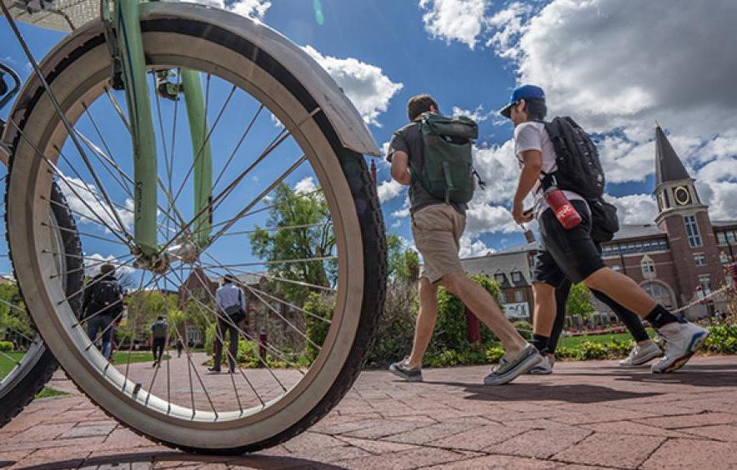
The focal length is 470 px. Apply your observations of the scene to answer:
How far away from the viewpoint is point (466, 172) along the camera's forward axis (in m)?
3.27

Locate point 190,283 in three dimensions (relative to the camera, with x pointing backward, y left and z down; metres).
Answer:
(-1.49, 0.56, 0.15)

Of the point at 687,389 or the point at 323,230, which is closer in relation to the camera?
the point at 323,230

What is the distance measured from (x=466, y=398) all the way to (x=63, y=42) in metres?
2.12

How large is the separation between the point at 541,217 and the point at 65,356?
2609 mm

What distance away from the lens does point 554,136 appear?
312cm

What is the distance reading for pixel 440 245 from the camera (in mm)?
3174

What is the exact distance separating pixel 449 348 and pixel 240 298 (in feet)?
9.56

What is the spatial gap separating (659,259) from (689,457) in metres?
71.1

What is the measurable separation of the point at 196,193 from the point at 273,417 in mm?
785

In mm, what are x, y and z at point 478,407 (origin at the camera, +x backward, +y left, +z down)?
(-1996, -466, 726)

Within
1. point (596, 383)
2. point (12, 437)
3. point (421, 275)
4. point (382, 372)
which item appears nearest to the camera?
point (12, 437)

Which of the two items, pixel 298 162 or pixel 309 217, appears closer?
pixel 298 162

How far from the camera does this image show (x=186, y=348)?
4.86 ft

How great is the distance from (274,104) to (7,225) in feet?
3.14

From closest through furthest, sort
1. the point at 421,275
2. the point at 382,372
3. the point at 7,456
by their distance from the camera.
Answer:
the point at 7,456, the point at 421,275, the point at 382,372

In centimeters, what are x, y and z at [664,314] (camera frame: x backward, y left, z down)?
(-265, -165, 45)

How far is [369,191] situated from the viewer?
1.12 metres

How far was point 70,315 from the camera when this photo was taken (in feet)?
4.87

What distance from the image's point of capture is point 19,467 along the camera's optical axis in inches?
51.6

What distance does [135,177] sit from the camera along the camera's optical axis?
131 cm

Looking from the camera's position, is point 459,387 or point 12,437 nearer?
point 12,437

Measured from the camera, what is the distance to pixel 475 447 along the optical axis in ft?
4.16
